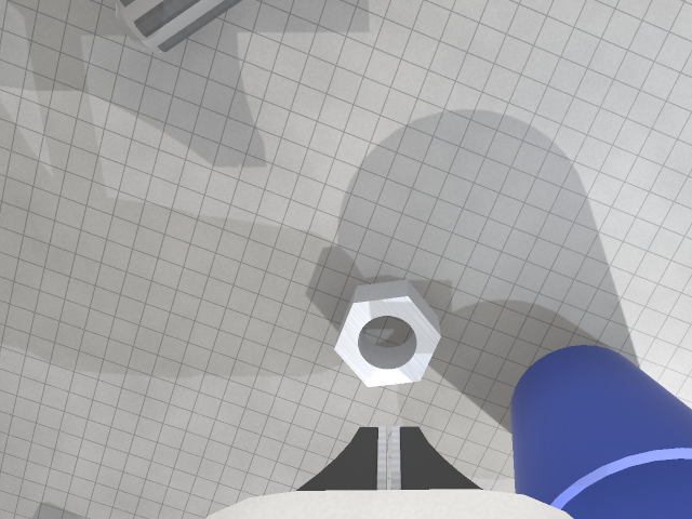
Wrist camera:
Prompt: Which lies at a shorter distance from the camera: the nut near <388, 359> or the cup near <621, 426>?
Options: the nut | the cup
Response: the cup

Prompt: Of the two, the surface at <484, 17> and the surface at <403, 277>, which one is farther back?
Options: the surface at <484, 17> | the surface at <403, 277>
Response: the surface at <403, 277>

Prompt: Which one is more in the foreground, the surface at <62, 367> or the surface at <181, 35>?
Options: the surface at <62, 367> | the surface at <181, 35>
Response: the surface at <181, 35>

